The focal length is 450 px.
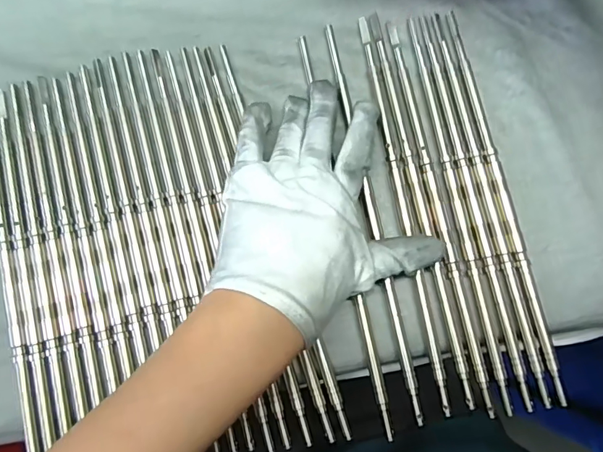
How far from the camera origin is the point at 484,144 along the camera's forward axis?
0.990 ft

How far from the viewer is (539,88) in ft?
1.027

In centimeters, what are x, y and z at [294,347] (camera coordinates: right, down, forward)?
(-0.4, 5.8, 21.6)

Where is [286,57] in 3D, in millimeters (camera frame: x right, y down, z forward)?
(-11, -117, 312)

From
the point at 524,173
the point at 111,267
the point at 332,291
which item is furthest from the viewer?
the point at 524,173

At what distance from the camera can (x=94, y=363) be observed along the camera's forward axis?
10.52 inches

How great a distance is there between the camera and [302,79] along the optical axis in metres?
0.310

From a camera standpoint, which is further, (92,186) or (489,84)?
(489,84)

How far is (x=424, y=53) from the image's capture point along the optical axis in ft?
1.028

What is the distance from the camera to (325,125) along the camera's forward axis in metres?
0.282

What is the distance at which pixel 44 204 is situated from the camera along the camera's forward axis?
0.282 metres

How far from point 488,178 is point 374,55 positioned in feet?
0.372

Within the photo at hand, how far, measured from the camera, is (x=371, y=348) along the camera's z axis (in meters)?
0.274

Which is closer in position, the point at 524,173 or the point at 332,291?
the point at 332,291

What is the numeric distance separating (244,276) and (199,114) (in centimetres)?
13.4

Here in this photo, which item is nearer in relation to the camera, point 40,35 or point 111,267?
point 111,267

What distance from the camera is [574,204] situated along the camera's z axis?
297mm

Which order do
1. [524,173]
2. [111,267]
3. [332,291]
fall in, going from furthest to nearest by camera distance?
[524,173] > [111,267] > [332,291]

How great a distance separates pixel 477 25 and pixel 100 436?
338 mm

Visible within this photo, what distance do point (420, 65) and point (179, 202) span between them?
0.188 meters

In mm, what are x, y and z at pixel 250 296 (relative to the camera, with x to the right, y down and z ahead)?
(-24, 33, 212)

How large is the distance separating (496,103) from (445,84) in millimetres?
38

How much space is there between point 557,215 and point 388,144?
0.118 m
